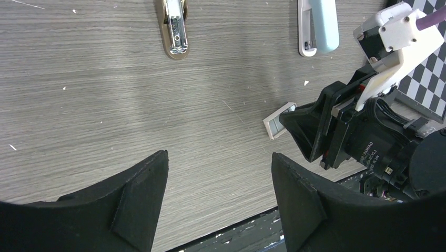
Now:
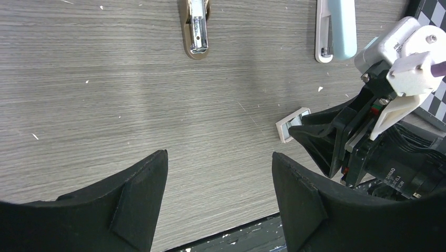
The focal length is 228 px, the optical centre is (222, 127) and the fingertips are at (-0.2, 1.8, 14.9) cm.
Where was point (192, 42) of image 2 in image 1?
[171, 43]
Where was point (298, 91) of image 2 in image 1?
[284, 86]
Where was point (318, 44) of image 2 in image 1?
[301, 38]
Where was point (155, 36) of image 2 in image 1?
[133, 38]
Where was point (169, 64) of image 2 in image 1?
[149, 66]
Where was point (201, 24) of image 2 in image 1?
[179, 23]
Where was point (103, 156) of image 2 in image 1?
[86, 163]
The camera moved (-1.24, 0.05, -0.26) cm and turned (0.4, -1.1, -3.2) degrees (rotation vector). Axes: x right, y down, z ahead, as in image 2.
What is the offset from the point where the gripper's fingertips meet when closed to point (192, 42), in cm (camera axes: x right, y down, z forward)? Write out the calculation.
Match in image 1: (171, 43)
Lens distortion: small
With the camera's turn undone = (171, 43) rotated by (-0.4, 1.1, 3.2) degrees = (180, 43)
Shift in x = 180 − 192 = -12 px
Pixels from centre = 180 − 222 = -42 px
Depth = (focal length × move right − pixels from centre × move ahead) ÷ shift = (228 × (-1.24) − (-42) × (-0.26)) ÷ (-12) = (-282.72 − 10.92) ÷ (-12) = -293.64 ÷ (-12) = 24.5 cm
Right of the camera = (x − centre x) × depth ÷ focal length = (192 − 222) × 24.5 ÷ 228 = -3.2 cm
Down from the camera = (y − centre y) × depth ÷ focal length = (42 − 127) × 24.5 ÷ 228 = -9.1 cm
From the fingertips = (right, down, depth) − fingertips = (-3.2, -9.1, 24.5) − (-0.2, 1.8, 14.9) = (-3.0, -10.9, 9.6) cm
Between the fingers? no
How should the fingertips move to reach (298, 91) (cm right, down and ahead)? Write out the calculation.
Match in image 1: (284, 86)
Lens distortion: small
With the camera's turn undone = (284, 86) rotated by (-0.4, 1.1, 3.2) degrees = (291, 91)
Shift in x = 291 − 298 = -7 px, too small to triangulate
Depth ≈ 33.7 cm
Right of the camera = (x − centre x) × depth ÷ focal length = (298 − 222) × 33.7 ÷ 228 = 11.2 cm
Down from the camera = (y − centre y) × depth ÷ focal length = (91 − 127) × 33.7 ÷ 228 = -5.3 cm
From the fingertips = (right, down, depth) − fingertips = (11.2, -5.3, 33.7) − (-0.2, 1.8, 14.9) = (11.4, -7.1, 18.8) cm
Between the fingers? no
